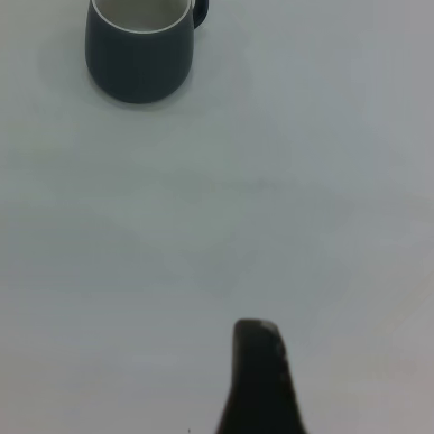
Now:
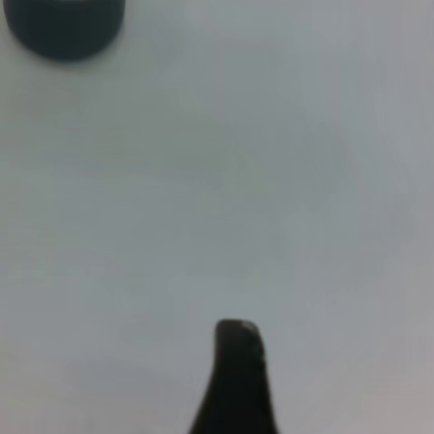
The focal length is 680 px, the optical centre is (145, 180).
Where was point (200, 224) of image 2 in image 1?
[278, 242]
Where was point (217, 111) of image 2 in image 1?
[286, 140]
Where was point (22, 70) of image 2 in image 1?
[102, 112]
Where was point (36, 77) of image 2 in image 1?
[115, 118]
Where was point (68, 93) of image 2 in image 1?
[145, 130]
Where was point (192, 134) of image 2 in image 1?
[263, 160]
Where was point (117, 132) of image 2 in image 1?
[192, 162]
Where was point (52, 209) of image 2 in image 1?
[134, 231]
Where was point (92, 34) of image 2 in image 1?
[165, 72]
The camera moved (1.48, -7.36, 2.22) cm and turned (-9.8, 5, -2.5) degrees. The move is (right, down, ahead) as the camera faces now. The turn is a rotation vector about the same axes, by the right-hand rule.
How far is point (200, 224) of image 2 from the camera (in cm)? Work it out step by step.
Same point in image 1: (278, 242)
Lens distortion: small
Without the rotation = (278, 242) rotated by (9.8, -5, 2.5) degrees = (217, 130)
Shift in y = 130 - 224 = -94 px
Pixels from centre = 130 - 180 = -50 px
Depth = (focal length * move down - pixels from centre * move ahead) / shift = (680 * (-7.36) - (-50) * 2.22) / (-94) = (-5004.8 - (-111)) / (-94) = -4893.8 / (-94) = 52.1 cm
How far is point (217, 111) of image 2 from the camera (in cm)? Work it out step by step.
Same point in image 1: (286, 140)
Lens distortion: small
Without the rotation = (286, 140) rotated by (9.8, -5, 2.5) degrees = (232, 27)
Shift in y = 27 - 111 = -84 px
Pixels from centre = 27 - 180 = -153 px
Depth = (focal length * move down - pixels from centre * move ahead) / shift = (680 * (-7.36) - (-153) * 2.22) / (-84) = (-5004.8 - (-339.66)) / (-84) = -4665.14 / (-84) = 55.5 cm
